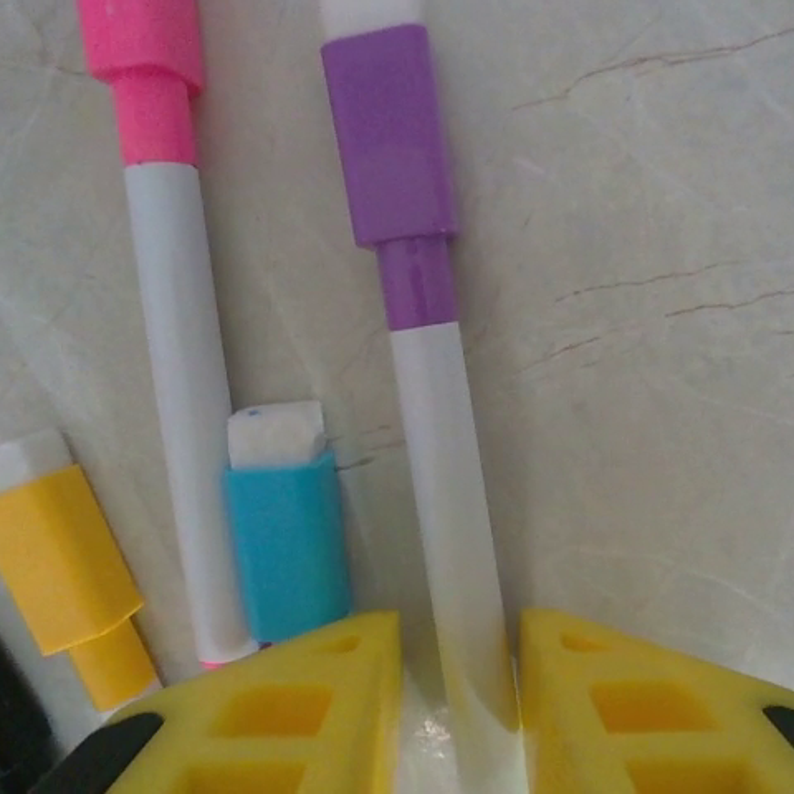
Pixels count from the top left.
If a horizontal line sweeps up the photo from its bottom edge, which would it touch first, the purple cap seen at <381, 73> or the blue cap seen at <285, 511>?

The blue cap

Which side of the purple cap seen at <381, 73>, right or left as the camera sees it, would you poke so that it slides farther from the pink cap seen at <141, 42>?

Left

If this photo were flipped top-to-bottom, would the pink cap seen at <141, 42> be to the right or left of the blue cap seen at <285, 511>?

Left

